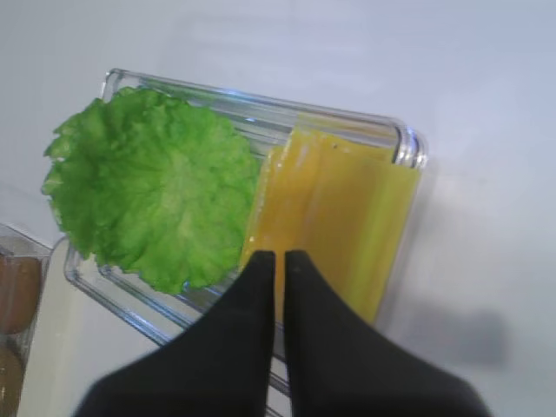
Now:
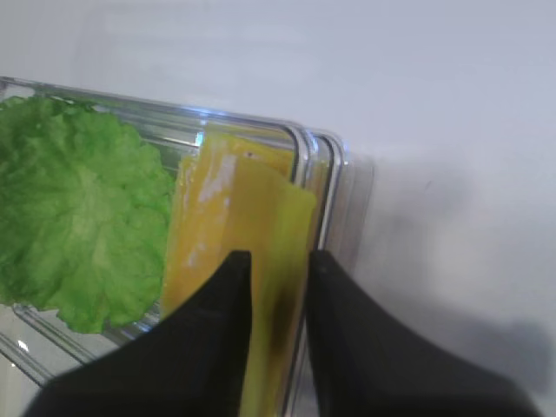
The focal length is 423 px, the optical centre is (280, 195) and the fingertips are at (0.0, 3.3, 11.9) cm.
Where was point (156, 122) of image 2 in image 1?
[245, 116]
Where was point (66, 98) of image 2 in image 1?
[166, 91]
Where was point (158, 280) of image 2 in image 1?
[236, 250]
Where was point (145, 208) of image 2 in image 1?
[229, 188]
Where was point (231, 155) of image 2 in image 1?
[318, 146]
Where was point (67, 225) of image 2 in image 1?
[156, 200]
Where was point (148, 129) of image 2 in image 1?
[236, 123]
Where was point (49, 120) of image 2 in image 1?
[153, 109]
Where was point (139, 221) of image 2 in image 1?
[223, 199]
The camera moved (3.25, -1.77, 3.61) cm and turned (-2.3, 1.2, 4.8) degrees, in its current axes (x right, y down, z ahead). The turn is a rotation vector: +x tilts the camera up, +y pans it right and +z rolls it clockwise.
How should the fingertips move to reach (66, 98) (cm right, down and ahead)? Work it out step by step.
Match in image 1: (166, 91)
Lens distortion: small
With the camera's turn undone = (166, 91) rotated by (2.3, -1.2, -4.8) degrees = (146, 83)
Shift in x = 146 - 66 = 80 px
Pixels from centre = 146 - 280 = -134 px
Depth = (focal length · move right - pixels from centre · move ahead) / shift = (423 · 3.25 - (-134) · 3.61) / 80 = (1374.75 - (-483.74)) / 80 = 1858.49 / 80 = 23.2 cm
Right of the camera = (x - centre x) · depth / focal length = (66 - 280) · 23.2 / 423 = -11.7 cm
Down from the camera = (y - centre y) · depth / focal length = (98 - 195) · 23.2 / 423 = -5.3 cm
From the fingertips = (right, down, depth) - fingertips = (-11.7, -5.3, 23.2) - (0.0, 3.3, 11.9) = (-11.7, -8.6, 11.3) cm
Between the fingers? no
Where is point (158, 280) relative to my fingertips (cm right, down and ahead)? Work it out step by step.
Match in image 1: (236, 250)
Lens distortion: small
With the camera's turn undone = (236, 250) rotated by (2.3, -1.2, -4.8) degrees = (231, 237)
Shift in x = 231 - 158 = 73 px
Pixels from centre = 231 - 280 = -49 px
Depth = (focal length · move right - pixels from centre · move ahead) / shift = (423 · 3.25 - (-49) · 3.61) / 73 = (1374.75 - (-176.89)) / 73 = 1551.64 / 73 = 21.3 cm
Right of the camera = (x - centre x) · depth / focal length = (158 - 280) · 21.3 / 423 = -6.1 cm
Down from the camera = (y - centre y) · depth / focal length = (280 - 195) · 21.3 / 423 = 4.3 cm
From the fingertips = (right, down, depth) - fingertips = (-6.1, 4.3, 21.3) - (0.0, 3.3, 11.9) = (-6.1, 1.0, 9.4) cm
Between the fingers? no
